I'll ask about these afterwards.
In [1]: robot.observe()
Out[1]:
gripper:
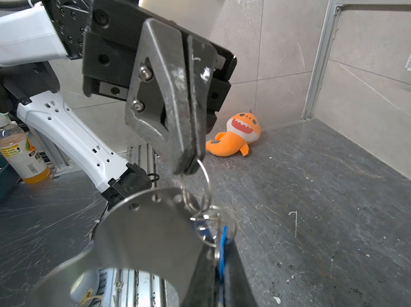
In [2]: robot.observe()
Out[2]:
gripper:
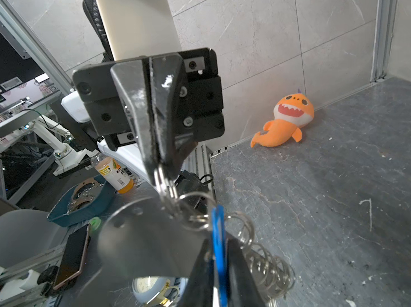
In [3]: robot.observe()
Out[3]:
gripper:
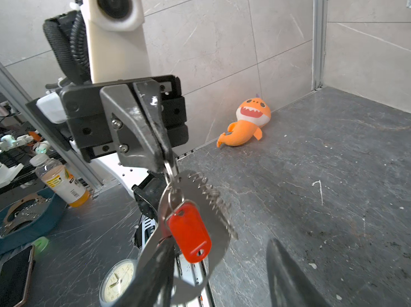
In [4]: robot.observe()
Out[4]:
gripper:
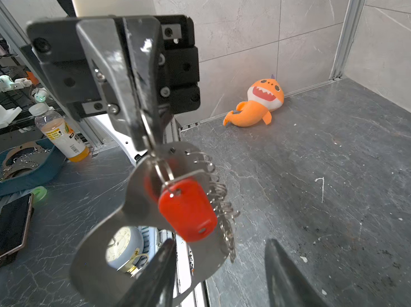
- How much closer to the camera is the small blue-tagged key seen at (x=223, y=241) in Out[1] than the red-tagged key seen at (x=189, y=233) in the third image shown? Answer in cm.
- 3.4 cm
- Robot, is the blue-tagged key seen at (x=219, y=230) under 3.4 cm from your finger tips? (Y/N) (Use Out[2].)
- Y
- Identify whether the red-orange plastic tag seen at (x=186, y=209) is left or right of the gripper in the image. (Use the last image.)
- left
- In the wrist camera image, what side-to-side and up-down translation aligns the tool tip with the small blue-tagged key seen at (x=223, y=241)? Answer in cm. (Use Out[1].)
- right: 0.2 cm, up: 1.0 cm
